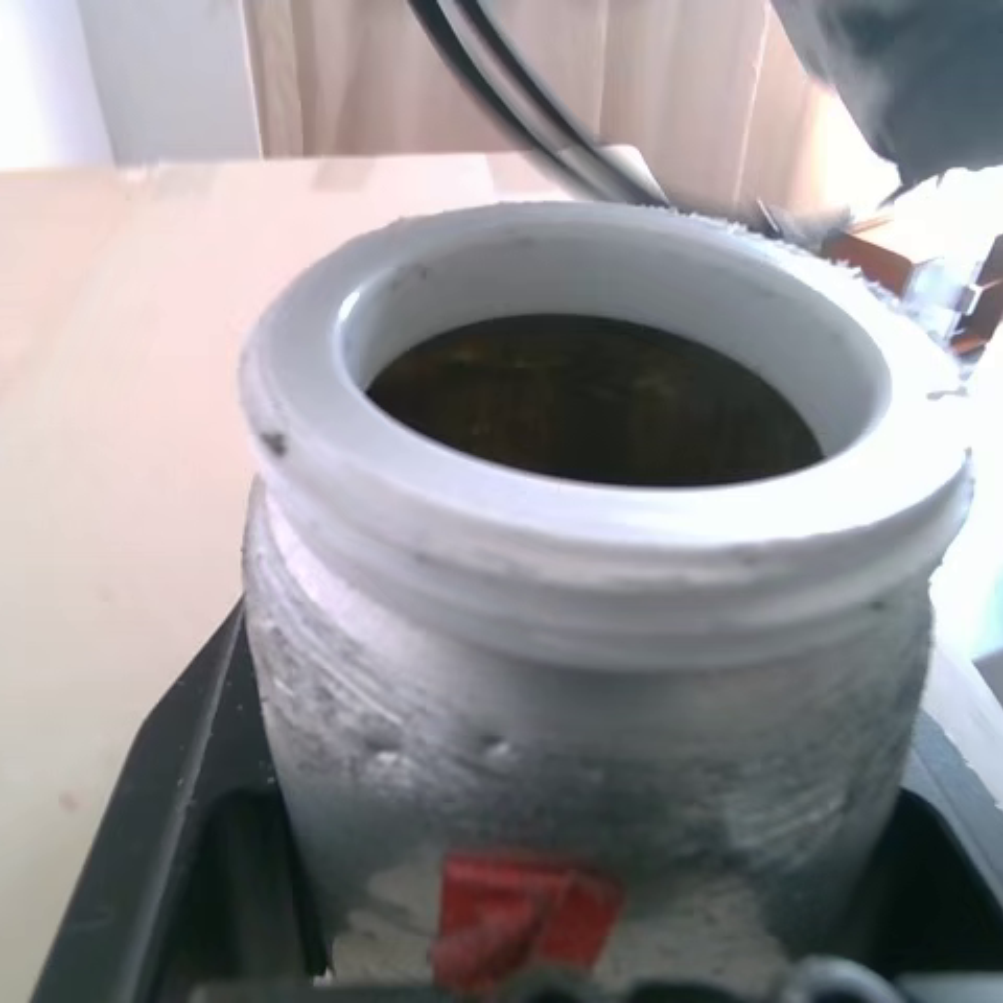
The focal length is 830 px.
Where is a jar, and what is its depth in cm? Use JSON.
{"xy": [707, 648], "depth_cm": 5.1}
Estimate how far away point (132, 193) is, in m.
0.58
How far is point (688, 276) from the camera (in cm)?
6.2
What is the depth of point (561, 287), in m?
0.06
